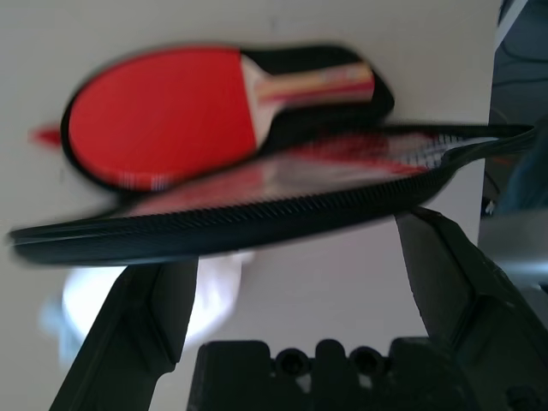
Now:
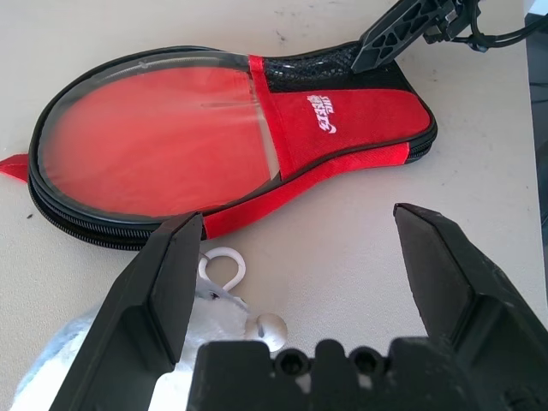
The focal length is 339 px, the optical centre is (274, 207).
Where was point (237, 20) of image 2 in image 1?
[239, 12]
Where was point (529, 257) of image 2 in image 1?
[479, 220]
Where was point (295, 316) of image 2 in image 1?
[278, 263]
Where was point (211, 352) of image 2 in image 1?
on the gripper
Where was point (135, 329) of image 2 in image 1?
on the gripper
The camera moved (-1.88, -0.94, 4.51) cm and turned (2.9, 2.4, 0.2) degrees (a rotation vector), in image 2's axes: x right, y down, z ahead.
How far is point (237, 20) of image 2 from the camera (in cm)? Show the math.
Same point in image 1: (239, 12)
Lens distortion: small
Corrected for the turn = (239, 12) rotated by (-2.9, -2.4, -0.2) degrees = (225, 33)
Shift in y = 33 - 20 = 13 px
Pixels from centre = 33 - 207 = -174 px
Depth = (focal length * move down - pixels from centre * move ahead) / shift = (339 * (-0.94) - (-174) * 4.51) / 13 = (-318.66 - (-784.74)) / 13 = 466.08 / 13 = 35.9 cm
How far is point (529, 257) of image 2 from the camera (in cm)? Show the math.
Same point in image 1: (479, 220)
Lens distortion: small
Corrected for the turn = (479, 220) rotated by (-2.9, -2.4, -0.2) degrees = (461, 236)
Shift in x = 461 - 529 = -68 px
Pixels from centre = 461 - 274 = 187 px
Depth = (focal length * move right - pixels from centre * move ahead) / shift = (339 * (-1.88) - 187 * 4.51) / (-68) = (-637.32 - 843.37) / (-68) = -1480.69 / (-68) = 21.8 cm
